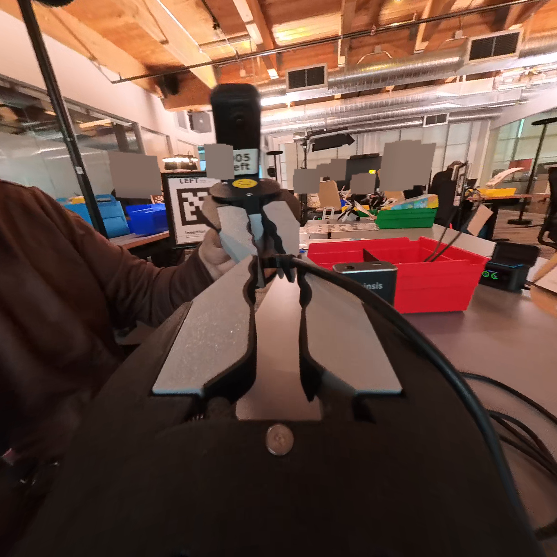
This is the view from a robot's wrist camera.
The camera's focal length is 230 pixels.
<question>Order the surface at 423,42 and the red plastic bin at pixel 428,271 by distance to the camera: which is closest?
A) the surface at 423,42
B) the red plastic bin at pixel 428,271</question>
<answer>B)</answer>
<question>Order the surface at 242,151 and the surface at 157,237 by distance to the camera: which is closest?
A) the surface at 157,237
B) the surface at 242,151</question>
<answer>B)</answer>
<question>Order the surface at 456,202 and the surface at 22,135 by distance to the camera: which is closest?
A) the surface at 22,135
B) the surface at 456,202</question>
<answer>B)</answer>
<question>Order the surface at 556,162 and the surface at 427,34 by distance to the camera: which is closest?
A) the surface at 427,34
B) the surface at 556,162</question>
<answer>A)</answer>
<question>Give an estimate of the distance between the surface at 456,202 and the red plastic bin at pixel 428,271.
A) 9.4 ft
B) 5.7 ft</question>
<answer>B)</answer>
